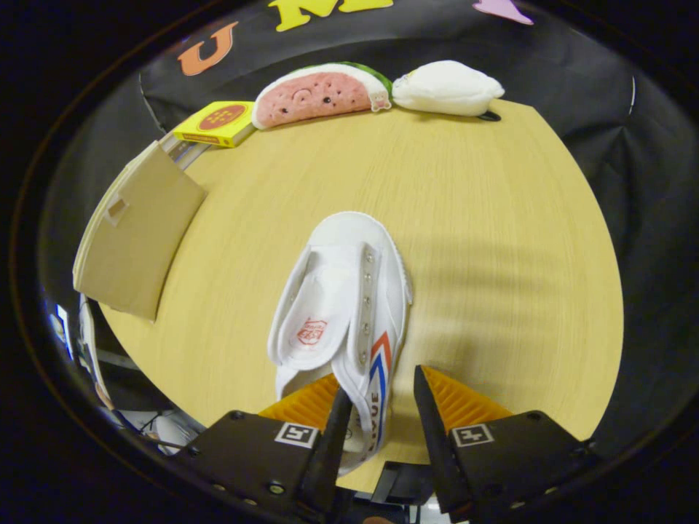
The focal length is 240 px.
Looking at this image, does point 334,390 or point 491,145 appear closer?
point 334,390

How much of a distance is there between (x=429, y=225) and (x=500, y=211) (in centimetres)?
8.9

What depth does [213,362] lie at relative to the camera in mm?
217

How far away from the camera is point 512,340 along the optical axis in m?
0.156

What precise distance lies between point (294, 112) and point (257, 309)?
41.8 centimetres

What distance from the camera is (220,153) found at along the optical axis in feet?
1.495

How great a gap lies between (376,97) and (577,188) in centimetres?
39.1

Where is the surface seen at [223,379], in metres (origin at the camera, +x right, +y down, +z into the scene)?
(-0.152, 0.148, 0.204)

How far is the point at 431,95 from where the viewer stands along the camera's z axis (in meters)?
0.271

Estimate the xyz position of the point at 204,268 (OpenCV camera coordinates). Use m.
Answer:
(-0.205, 0.008, 0.282)

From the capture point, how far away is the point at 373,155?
1.006 feet

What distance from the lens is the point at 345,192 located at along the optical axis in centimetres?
27.9

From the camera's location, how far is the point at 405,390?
162 millimetres

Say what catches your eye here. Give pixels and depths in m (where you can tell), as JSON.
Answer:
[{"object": "white canvas shoe", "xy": [346, 291]}, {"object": "brown cardboard storage box", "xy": [135, 233]}, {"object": "yellow carton", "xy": [215, 122]}, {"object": "wooden table", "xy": [502, 255], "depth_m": 0.194}, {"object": "watermelon-slice plush", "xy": [317, 95]}, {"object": "white plush", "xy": [448, 87]}]

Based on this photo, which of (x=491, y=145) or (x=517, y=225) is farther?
(x=491, y=145)

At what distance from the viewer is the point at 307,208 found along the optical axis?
0.279 meters

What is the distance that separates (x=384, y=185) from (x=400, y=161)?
59mm

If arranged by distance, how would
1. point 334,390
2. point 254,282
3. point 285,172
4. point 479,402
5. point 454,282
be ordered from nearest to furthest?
point 479,402 → point 334,390 → point 454,282 → point 254,282 → point 285,172
